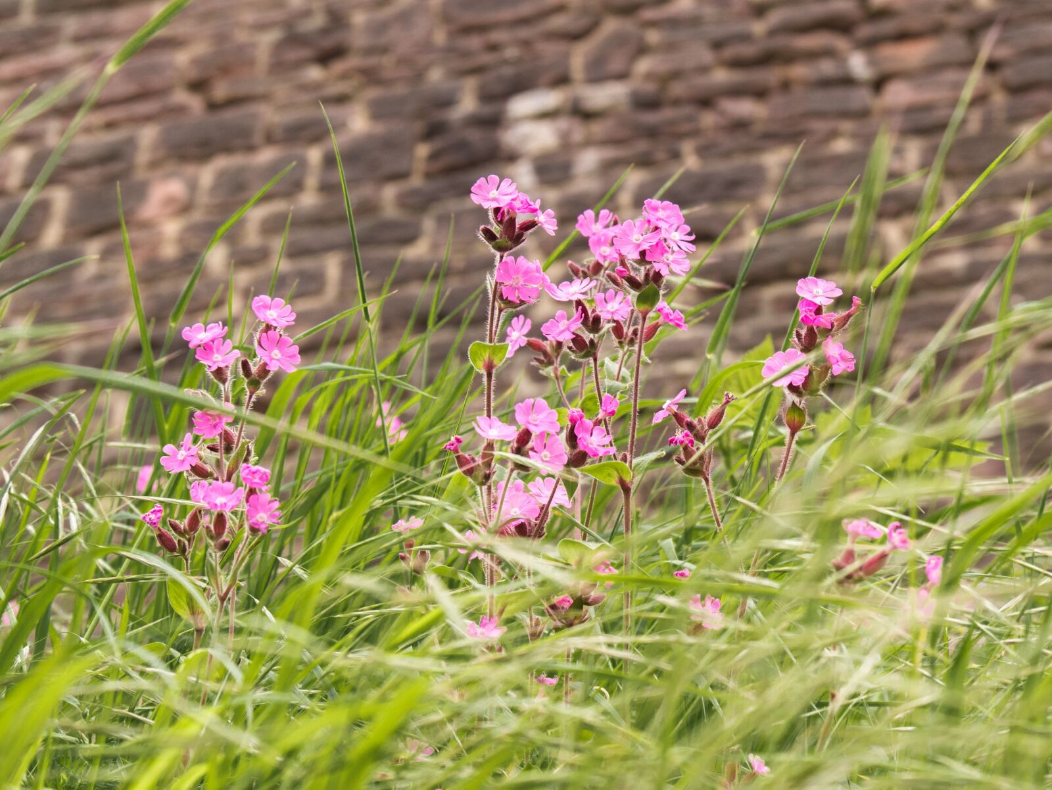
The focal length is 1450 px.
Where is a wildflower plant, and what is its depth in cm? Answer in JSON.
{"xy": [224, 465], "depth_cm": 68.3}
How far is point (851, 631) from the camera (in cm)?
60.9
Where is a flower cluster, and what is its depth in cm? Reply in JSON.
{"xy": [562, 348], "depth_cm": 74.0}
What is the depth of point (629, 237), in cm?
69.2
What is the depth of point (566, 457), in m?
0.662
